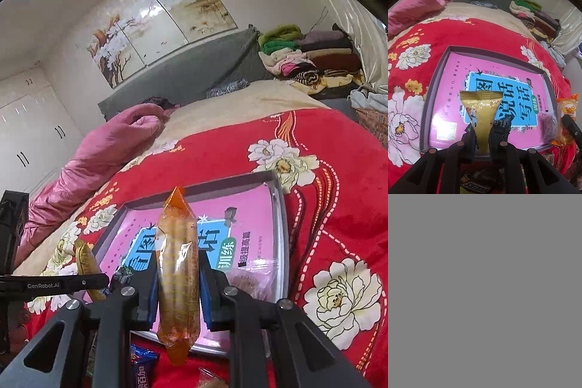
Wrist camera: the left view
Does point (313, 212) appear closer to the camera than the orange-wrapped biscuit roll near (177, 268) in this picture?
No.

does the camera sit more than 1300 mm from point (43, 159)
Yes.

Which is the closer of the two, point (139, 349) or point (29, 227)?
Point (139, 349).

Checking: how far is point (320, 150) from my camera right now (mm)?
265 mm.

